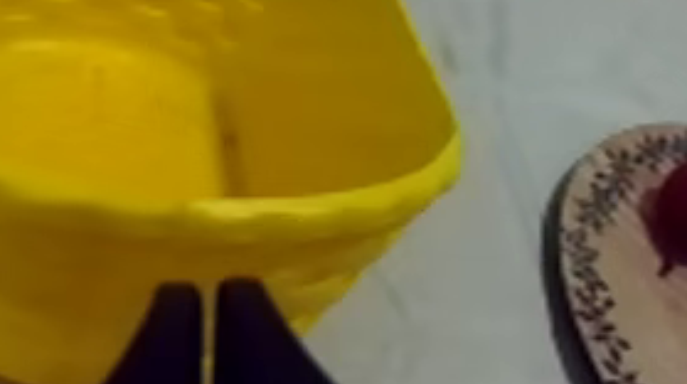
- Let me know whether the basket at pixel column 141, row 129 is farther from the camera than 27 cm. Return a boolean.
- True
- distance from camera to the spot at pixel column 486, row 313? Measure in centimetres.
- Around 41.6 cm.
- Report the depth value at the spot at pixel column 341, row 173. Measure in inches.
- Around 14.5 in.
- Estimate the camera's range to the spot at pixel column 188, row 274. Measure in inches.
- Around 10.1 in.
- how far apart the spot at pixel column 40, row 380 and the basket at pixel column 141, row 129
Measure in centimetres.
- Around 15.6 cm.
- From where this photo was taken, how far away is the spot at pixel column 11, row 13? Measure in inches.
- Around 16.4 in.
